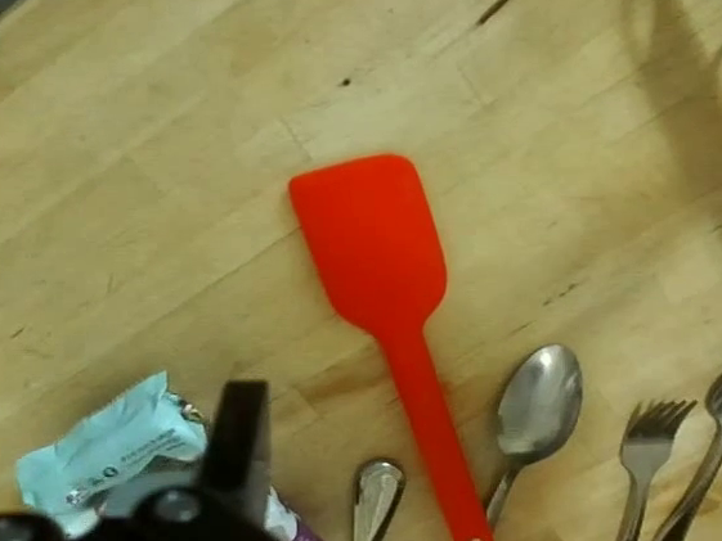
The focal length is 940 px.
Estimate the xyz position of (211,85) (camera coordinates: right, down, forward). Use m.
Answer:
(-0.060, -0.074, 0.380)

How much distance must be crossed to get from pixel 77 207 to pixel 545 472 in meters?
0.28

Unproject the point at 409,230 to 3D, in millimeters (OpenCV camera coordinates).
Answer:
(21, -17, 416)

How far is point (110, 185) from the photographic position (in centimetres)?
39.7

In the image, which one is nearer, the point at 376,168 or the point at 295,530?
the point at 376,168

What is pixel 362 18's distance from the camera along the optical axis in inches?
14.65

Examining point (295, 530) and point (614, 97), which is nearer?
point (614, 97)

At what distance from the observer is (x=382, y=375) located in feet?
1.51

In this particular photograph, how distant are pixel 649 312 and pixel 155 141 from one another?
24.3 centimetres

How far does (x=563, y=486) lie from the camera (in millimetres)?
506

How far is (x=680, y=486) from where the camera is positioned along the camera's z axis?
0.51 m

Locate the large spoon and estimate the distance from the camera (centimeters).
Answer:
(539, 404), 46.1 centimeters

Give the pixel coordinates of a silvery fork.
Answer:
[646, 447]

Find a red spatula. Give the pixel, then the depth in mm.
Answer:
[380,247], 419 mm

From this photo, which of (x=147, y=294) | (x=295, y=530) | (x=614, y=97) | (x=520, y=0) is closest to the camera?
(x=520, y=0)

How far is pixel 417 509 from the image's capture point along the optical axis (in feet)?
1.66

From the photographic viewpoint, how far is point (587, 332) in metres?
0.46

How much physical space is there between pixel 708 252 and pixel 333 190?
17.8 centimetres

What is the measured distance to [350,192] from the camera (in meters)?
0.41

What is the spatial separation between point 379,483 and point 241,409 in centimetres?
35.6
